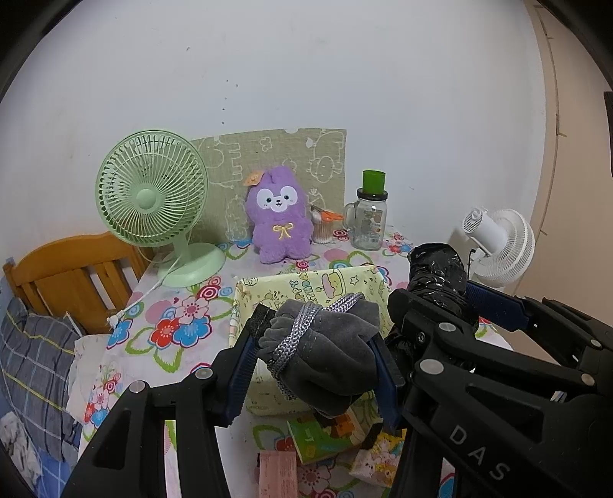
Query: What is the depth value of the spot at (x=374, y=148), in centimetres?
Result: 56.5 centimetres
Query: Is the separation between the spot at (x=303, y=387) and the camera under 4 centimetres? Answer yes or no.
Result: No
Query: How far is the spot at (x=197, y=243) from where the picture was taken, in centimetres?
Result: 57.3 centimetres
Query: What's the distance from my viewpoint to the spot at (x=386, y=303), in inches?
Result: 11.2 inches
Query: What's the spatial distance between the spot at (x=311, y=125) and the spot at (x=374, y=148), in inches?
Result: 7.2 inches
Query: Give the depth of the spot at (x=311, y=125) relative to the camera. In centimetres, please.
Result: 50.5 centimetres
